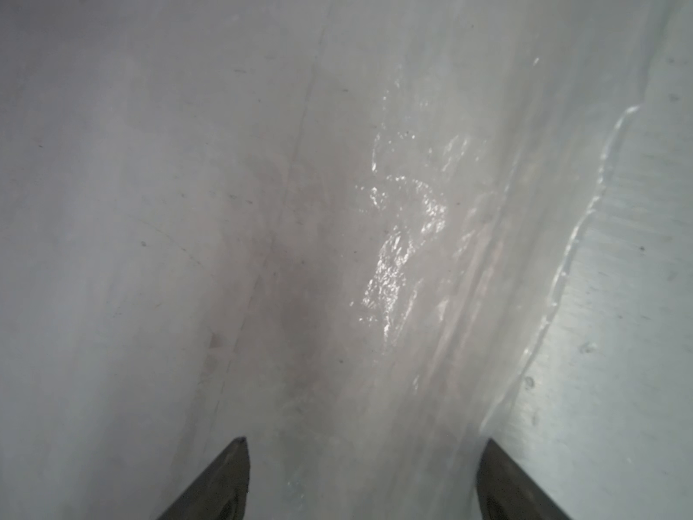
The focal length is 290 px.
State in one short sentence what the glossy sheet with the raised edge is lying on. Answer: The glossy sheet is lying on a pale grey, speckled surface.
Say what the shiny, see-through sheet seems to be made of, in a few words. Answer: Thin clear plastic film
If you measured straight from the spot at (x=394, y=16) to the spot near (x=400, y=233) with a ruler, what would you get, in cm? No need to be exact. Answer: Approx. 8 centimetres
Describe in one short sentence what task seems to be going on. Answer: The gripper seems to be reaching down to handle a thin, flexible sheet.
